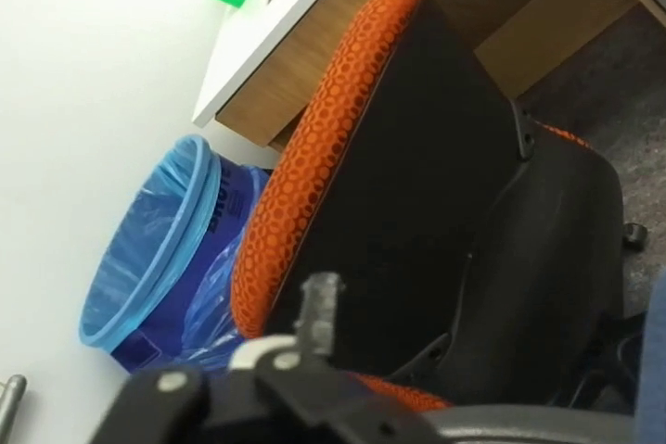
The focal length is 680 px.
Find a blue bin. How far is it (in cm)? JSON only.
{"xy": [196, 199], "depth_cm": 138.0}
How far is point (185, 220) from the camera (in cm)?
134.6
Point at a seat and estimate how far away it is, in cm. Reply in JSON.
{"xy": [443, 199], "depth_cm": 81.1}
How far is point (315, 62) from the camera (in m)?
1.399
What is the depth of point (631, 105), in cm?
157.5
